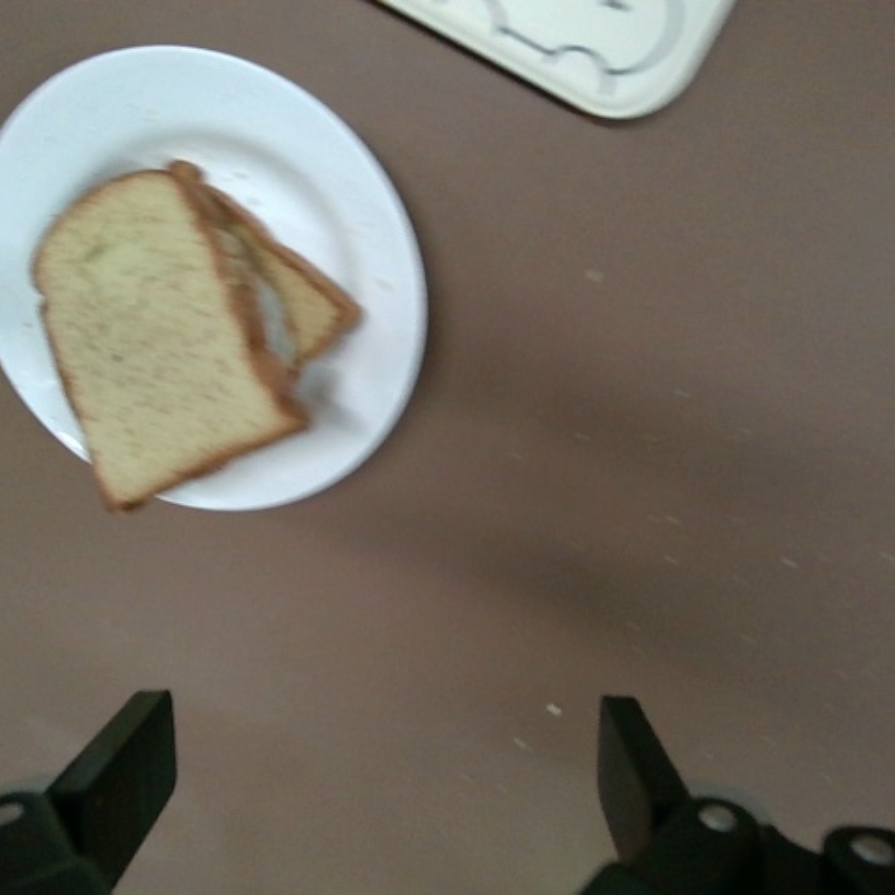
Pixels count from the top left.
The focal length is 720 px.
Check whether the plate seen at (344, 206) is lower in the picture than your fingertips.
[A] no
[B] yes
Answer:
[A]
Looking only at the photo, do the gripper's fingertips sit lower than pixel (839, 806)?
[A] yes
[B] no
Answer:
[B]
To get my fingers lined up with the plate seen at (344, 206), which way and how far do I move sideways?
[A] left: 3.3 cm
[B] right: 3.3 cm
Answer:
[A]
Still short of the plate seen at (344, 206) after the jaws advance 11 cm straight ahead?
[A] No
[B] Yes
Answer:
[B]
